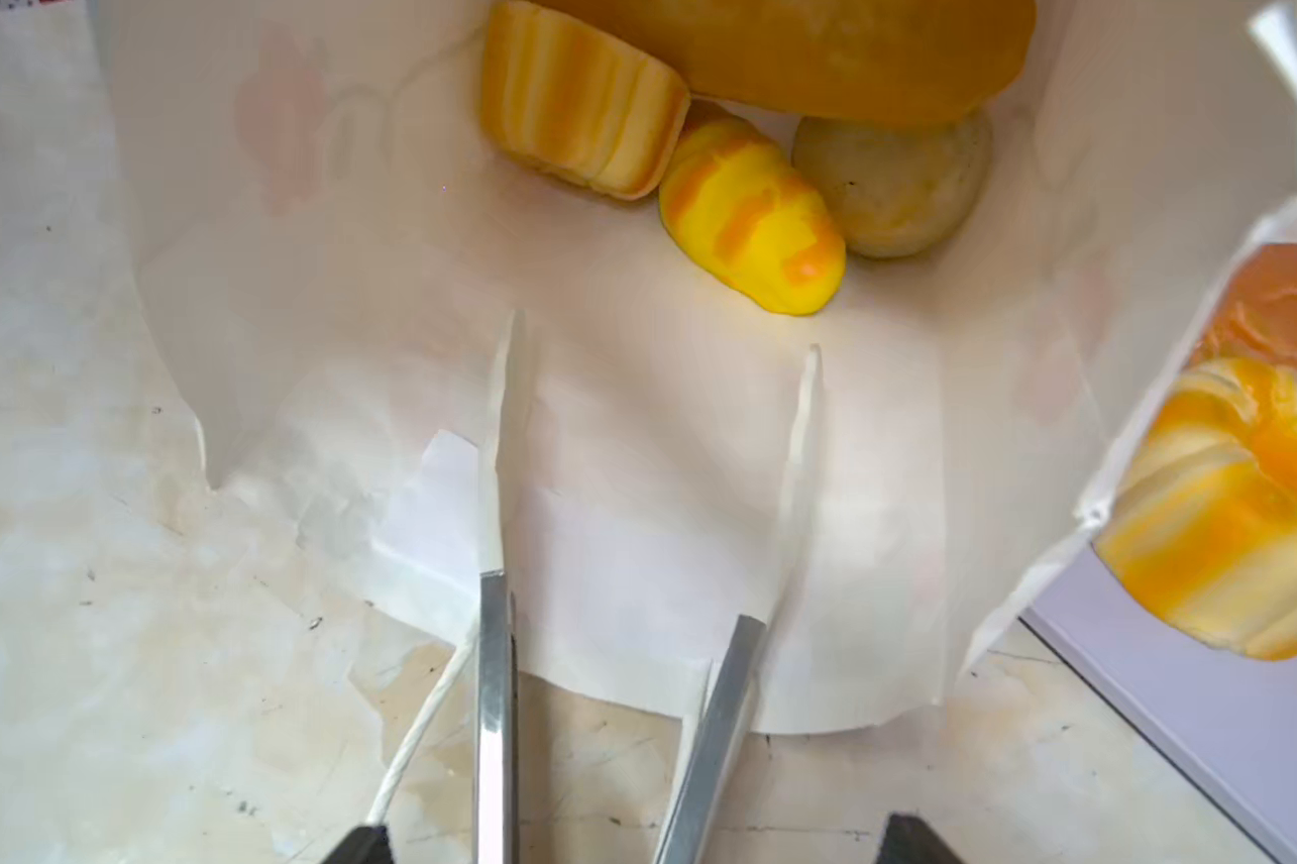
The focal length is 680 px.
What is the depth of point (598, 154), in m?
0.240
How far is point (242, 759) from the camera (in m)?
0.182
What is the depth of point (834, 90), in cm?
22.1
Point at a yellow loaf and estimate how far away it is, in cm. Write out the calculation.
Pixel: (585, 105)
Edges: (482, 63), (675, 141)
Size in the image = sqrt((675 - 482)^2 + (141 - 63)^2) = 208 px
Real size: about 7.0 cm
Distance from the camera = focal length * real size / size in the image = 680 * 7.0 / 208 = 22.9 cm
